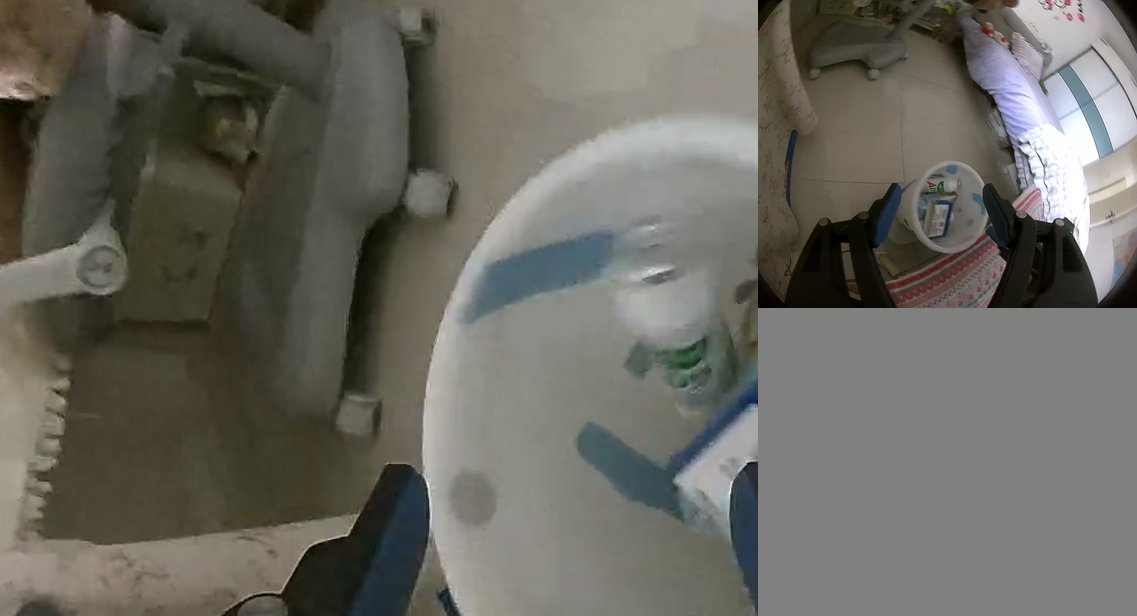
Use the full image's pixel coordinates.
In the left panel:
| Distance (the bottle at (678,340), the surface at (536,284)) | 2.2 inches |
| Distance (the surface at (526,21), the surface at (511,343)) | 24.3 inches |
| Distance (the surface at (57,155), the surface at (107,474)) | 31.7 inches |
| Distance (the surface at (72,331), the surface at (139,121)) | 10.3 inches |
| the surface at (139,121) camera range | 31.4 inches |
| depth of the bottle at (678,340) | 9.0 inches |
